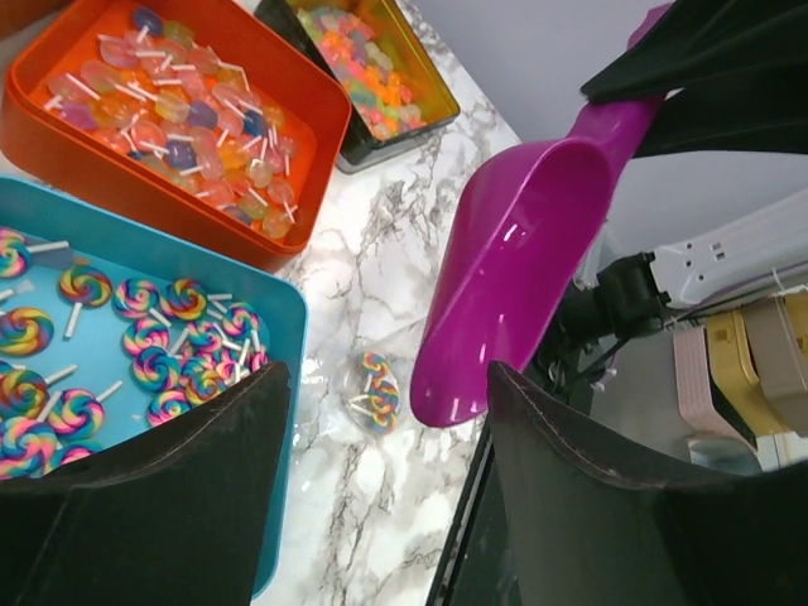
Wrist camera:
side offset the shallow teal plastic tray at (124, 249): Left 16.1 centimeters
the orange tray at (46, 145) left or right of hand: Left
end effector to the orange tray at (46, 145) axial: 16.2 centimeters
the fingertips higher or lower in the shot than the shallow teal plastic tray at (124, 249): Lower
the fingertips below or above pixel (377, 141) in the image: Below
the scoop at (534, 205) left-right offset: Right 5.8 centimeters
